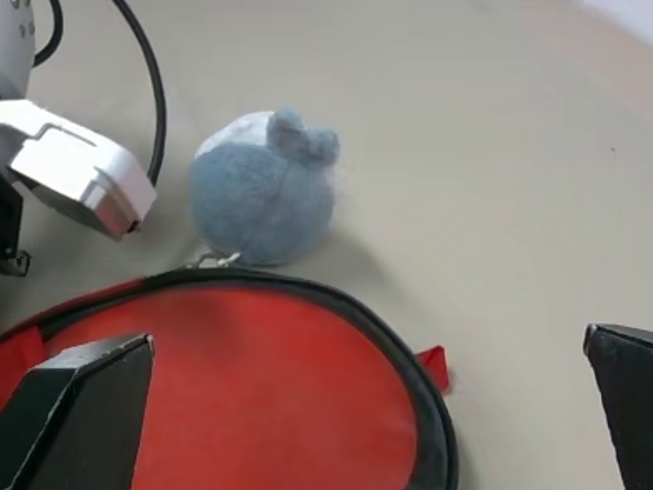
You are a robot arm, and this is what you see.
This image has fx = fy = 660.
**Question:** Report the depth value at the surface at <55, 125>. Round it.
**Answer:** 0.24 metres.

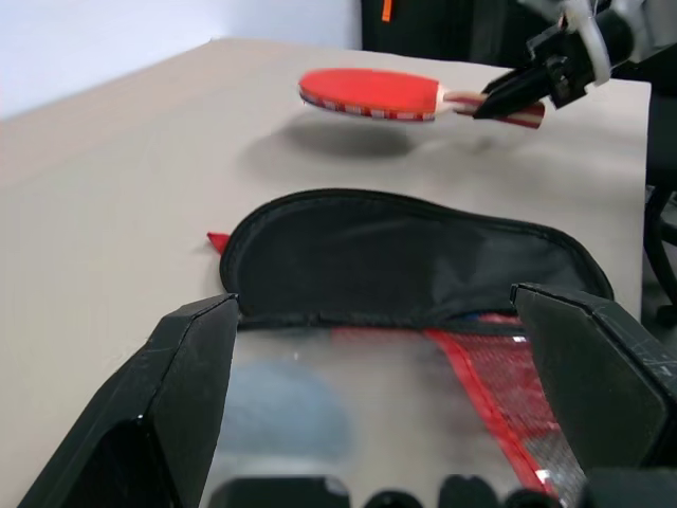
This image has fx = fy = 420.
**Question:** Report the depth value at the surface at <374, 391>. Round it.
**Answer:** 0.22 metres.

